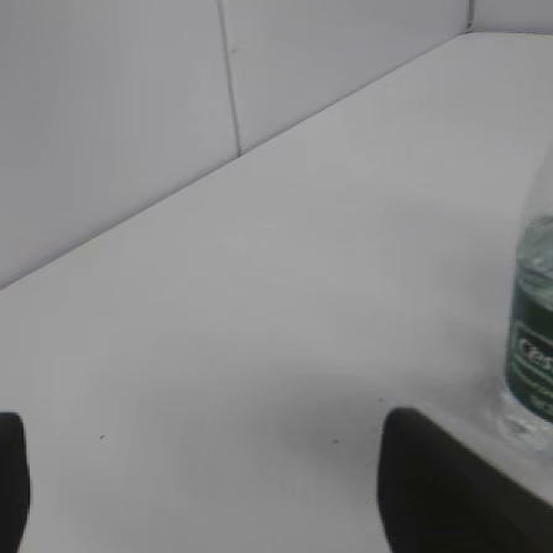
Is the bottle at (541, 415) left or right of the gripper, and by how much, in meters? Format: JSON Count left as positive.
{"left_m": -0.133}

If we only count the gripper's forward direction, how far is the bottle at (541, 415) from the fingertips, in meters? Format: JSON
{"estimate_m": 0.104}

